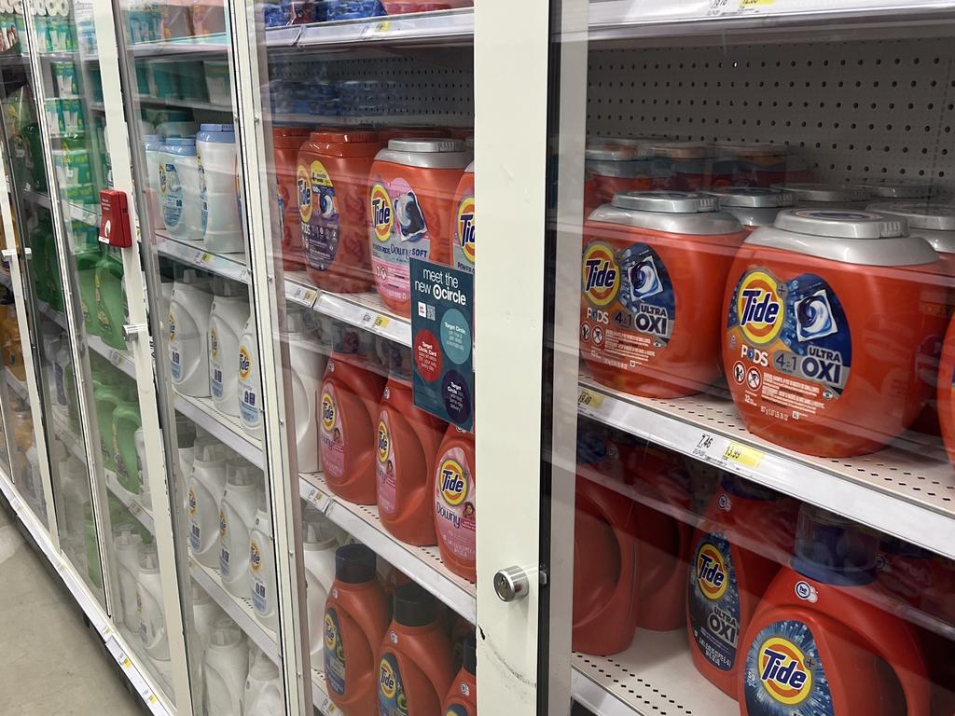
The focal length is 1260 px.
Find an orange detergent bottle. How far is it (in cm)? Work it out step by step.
Position in the image: (828, 329)
Edges: (812, 453), (845, 209)
Size in the image = sqrt((845 - 812)^2 + (453 - 209)^2) = 246 px
Actual size: about 24.0 cm
Depth = focal length * actual size / size in the image = 1260 * 24.0 / 246 = 122.9 cm
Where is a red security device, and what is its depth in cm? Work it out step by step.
Position in the image: (115, 219)
Edges: (110, 189), (118, 247)
Size in the image = sqrt((118 - 110)^2 + (247 - 189)^2) = 59 px
Actual size: about 10.4 cm
Depth = focal length * actual size / size in the image = 1260 * 10.4 / 59 = 222.1 cm
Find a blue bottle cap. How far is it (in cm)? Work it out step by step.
Position in the image: (834, 549)
Edges: (796, 526), (874, 572)
Size in the image = sqrt((874 - 796)^2 + (572 - 526)^2) = 91 px
Actual size: about 9.3 cm
Depth = focal length * actual size / size in the image = 1260 * 9.3 / 91 = 128.8 cm
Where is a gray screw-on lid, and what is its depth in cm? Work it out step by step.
Position in the image: (847, 236)
Edges: (755, 230), (931, 247)
Size in the image = sqrt((931 - 755)^2 + (247 - 230)^2) = 177 px
Actual size: about 17.0 cm
Depth = focal length * actual size / size in the image = 1260 * 17.0 / 177 = 121.0 cm
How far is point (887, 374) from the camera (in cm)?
120.4
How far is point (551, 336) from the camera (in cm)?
135.1
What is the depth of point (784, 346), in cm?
124.8
